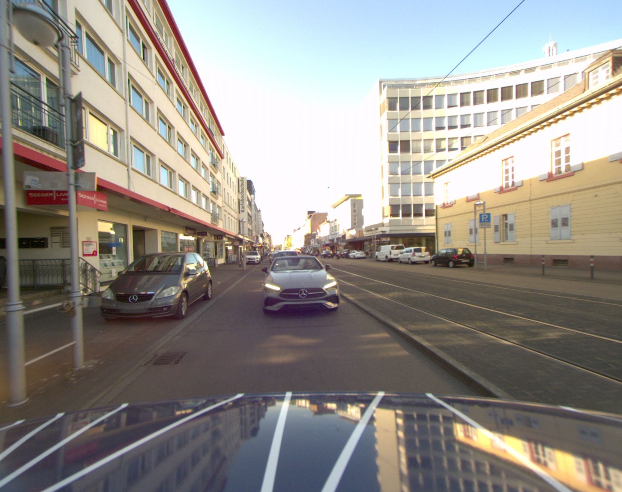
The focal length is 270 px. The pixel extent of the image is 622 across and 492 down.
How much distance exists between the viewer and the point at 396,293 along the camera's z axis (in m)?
9.61

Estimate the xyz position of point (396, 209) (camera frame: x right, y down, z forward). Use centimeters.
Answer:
(1250, -530, 4255)

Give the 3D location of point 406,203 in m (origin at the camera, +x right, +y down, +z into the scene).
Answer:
(13.96, -6.30, 42.61)

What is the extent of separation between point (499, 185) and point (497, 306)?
18377 millimetres

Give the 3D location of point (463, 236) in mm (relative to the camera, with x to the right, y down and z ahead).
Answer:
(13482, -783, 25813)

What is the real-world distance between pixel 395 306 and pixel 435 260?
673 inches

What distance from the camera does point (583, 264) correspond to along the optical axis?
1622 cm

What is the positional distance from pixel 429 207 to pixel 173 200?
37.2 metres

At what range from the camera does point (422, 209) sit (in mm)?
42950

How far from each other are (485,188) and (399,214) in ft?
80.9

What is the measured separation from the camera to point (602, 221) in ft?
50.4

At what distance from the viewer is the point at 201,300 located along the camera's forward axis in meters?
7.91

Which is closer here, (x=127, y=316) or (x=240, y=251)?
(x=127, y=316)

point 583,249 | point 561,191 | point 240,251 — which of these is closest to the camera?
point 583,249

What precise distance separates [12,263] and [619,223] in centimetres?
2528

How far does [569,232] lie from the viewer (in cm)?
1699

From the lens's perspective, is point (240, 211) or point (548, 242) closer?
point (548, 242)

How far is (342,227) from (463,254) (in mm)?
51255

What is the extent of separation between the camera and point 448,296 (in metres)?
8.58

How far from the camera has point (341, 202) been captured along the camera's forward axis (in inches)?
3030

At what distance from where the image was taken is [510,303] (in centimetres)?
768

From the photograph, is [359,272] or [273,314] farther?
[359,272]

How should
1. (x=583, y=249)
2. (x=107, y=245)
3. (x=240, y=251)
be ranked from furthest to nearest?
(x=240, y=251), (x=583, y=249), (x=107, y=245)
